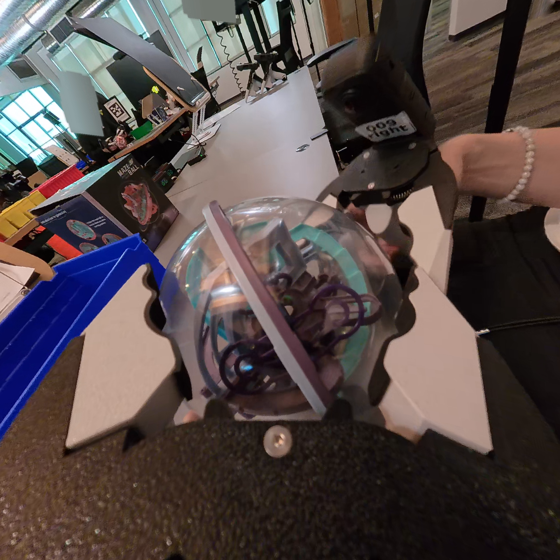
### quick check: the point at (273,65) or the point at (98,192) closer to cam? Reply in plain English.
It looks like the point at (98,192) is nearer.

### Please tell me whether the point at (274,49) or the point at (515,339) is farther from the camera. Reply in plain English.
It's the point at (274,49).

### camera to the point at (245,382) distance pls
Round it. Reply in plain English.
Roughly 0.1 metres from the viewpoint.

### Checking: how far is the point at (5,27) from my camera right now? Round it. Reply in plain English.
The depth is 4.2 metres.

